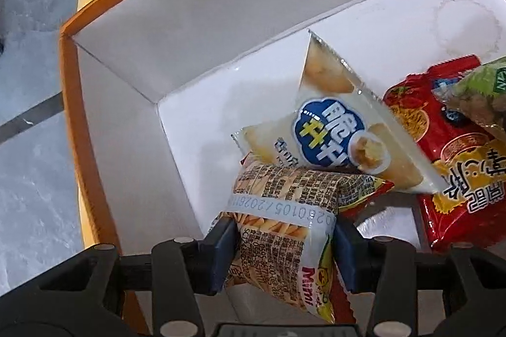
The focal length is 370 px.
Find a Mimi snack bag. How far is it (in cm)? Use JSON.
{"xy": [284, 212], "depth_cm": 13.6}
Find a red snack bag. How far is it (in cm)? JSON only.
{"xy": [489, 198], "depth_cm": 17.7}
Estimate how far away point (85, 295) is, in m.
0.07
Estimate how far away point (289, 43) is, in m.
0.26
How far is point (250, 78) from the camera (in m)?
0.26
